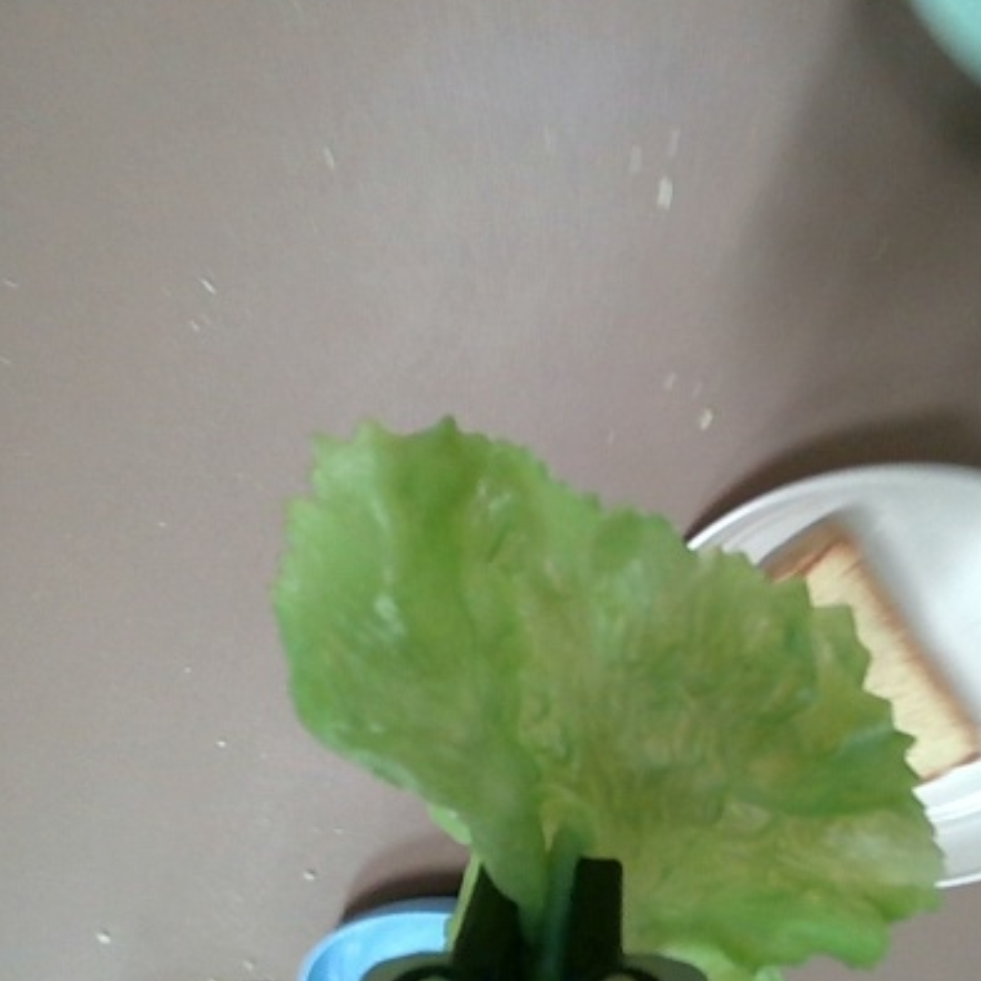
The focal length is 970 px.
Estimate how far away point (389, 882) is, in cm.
49.9
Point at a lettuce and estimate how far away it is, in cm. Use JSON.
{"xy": [581, 685], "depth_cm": 14.4}
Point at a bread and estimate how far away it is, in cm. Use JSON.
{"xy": [820, 556], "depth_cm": 33.0}
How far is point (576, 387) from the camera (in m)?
0.34
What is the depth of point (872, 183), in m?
0.28
